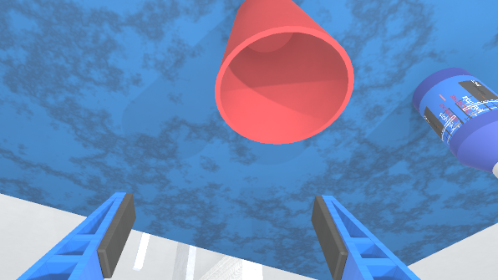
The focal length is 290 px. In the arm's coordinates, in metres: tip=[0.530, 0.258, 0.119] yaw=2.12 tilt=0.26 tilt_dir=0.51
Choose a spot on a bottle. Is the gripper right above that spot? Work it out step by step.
Bottle: pixel (461, 116)
Where the gripper would land: (229, 54)
Offset right in the picture ≈ 0.197 m
Offset up in the picture ≈ -0.057 m
Picture right, in the arm's axes = (cos(yaw), sin(yaw)) = (cos(2.12), sin(2.12)) = (-0.522, 0.853)
Picture up, in the arm's axes = (-sin(yaw), cos(yaw)) = (-0.853, -0.522)
Move = offset right * picture right + offset up * picture up = 0.197 * (-0.522, 0.853) + (-0.057) * (-0.853, -0.522) = (-0.054, 0.198) m
Goal = tip + move = (0.530, 0.258) + (-0.054, 0.198) = (0.476, 0.456) m
Length of the move = sqrt((-0.054)^2 + 0.198^2) = 0.205 m
Lined up (within 0.02 m)? 0.205 >= 0.02, so no
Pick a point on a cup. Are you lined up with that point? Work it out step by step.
Cup: pixel (281, 73)
Where the gripper would land: (229, 54)
Offset right in the picture ≈ 0.044 m
Offset up in the picture ≈ -0.034 m
Picture right, in the arm's axes = (cos(yaw), sin(yaw)) = (cos(2.12), sin(2.12)) = (-0.522, 0.853)
Picture up, in the arm's axes = (-sin(yaw), cos(yaw)) = (-0.853, -0.522)
Move = offset right * picture right + offset up * picture up = 0.044 * (-0.522, 0.853) + (-0.034) * (-0.853, -0.522) = (0.006, 0.055) m
Goal = tip + move = (0.530, 0.258) + (0.006, 0.055) = (0.536, 0.313) m
Length of the move = sqrt(0.006^2 + 0.055^2) = 0.055 m
Lined up (within 0.02 m)? 0.055 >= 0.02, so no
